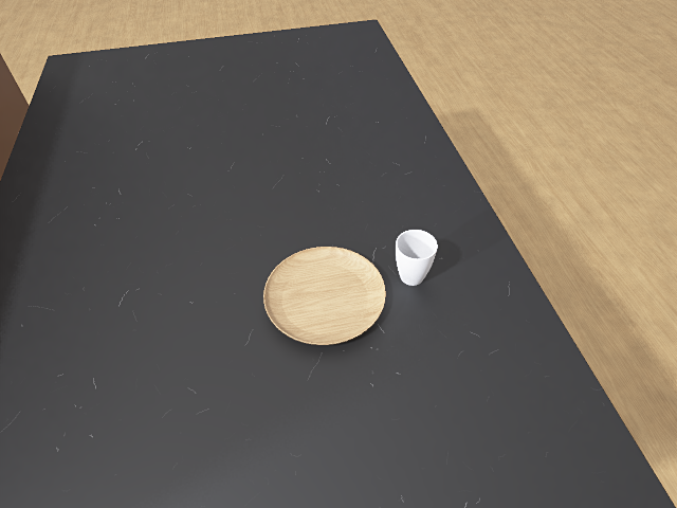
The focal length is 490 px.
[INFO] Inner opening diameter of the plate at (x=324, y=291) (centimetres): 13.5 cm
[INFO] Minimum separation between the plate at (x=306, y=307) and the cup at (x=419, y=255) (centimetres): 2.1 cm
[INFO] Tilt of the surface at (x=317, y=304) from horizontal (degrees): 0°
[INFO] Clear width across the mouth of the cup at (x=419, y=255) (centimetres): 4.3 cm
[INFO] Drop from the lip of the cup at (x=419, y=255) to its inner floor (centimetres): 5.4 cm
